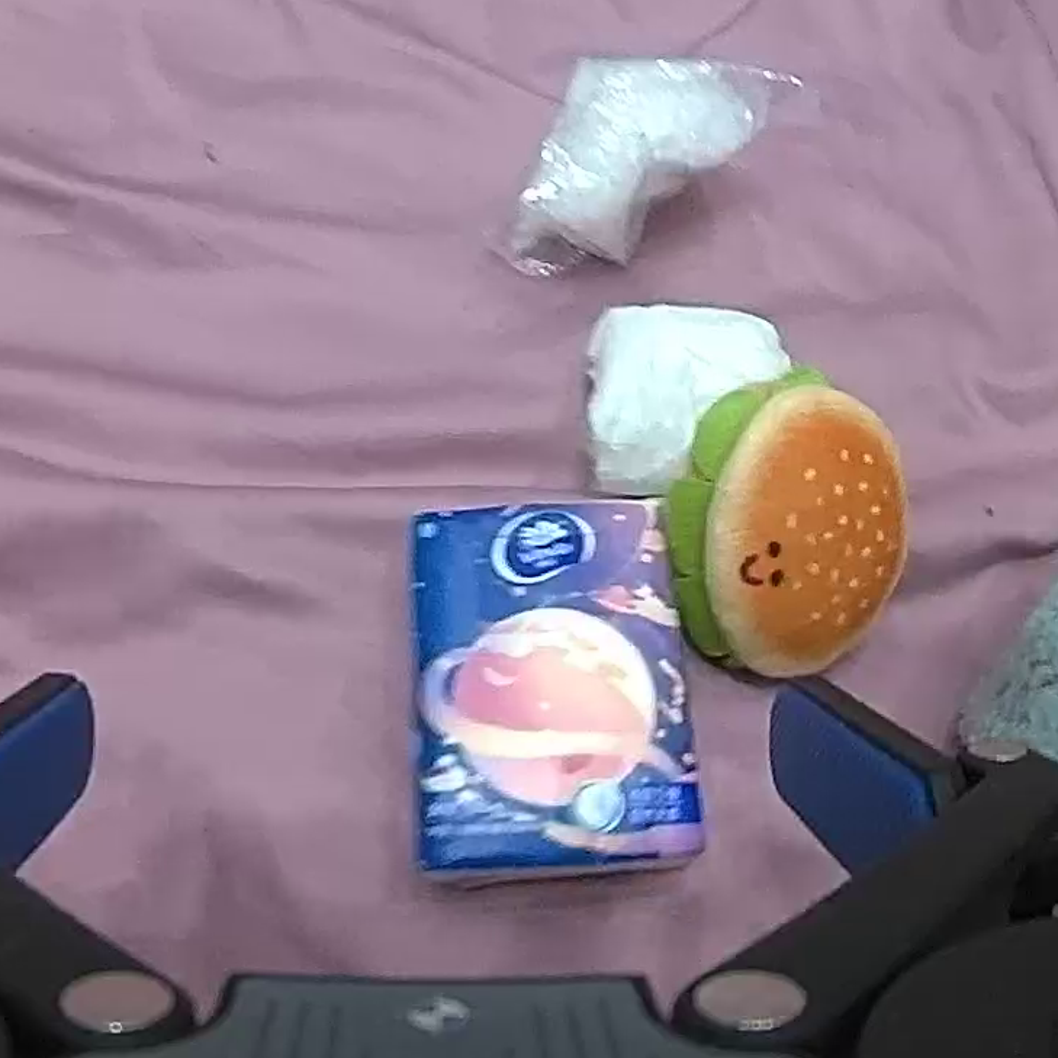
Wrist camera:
> Is the burger plush's pixel column index in the image lower than the blue tissue pack's?
(A) yes
(B) no
B
> To separate the blue tissue pack from the burger plush by inserting the gripper between them, on which side of the burger plush does it enter in the image, right or left?
(A) left
(B) right
A
